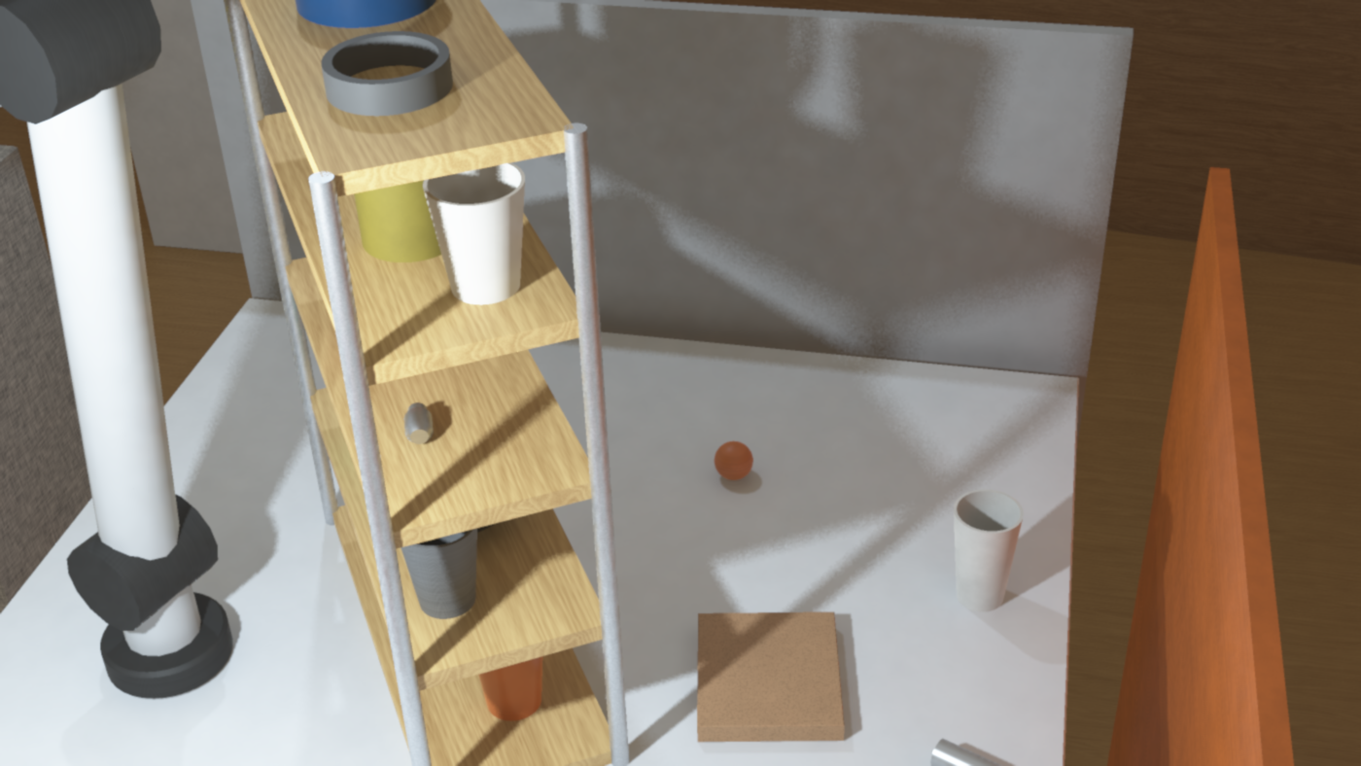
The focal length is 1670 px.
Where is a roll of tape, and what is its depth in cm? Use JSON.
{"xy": [388, 90], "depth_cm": 116.1}
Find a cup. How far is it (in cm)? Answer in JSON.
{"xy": [479, 230], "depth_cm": 120.7}
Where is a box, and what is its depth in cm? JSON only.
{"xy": [768, 678], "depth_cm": 155.9}
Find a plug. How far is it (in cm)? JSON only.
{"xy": [418, 424], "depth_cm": 135.5}
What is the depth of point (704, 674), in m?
1.57
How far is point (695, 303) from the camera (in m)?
2.06
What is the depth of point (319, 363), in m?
1.48
